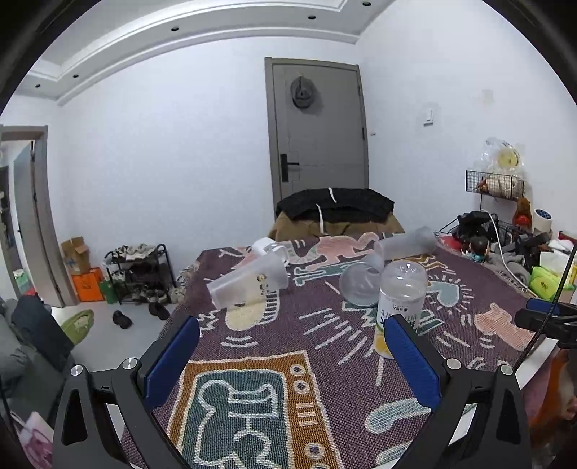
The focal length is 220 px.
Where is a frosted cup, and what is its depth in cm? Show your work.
Pixel: (263, 276)
Endpoints: (212, 300), (284, 266)
Apparent size = sqrt((284 - 212)^2 + (300 - 266)^2) = 80 px
Physical size: about 15.3 cm
Depth = focal length * physical size / apparent size = 220 * 15.3 / 80 = 42.1 cm
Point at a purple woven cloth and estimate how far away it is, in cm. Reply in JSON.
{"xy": [365, 409], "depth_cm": 19.5}
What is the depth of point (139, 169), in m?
1.532
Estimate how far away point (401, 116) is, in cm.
121.1
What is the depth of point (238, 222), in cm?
185.7
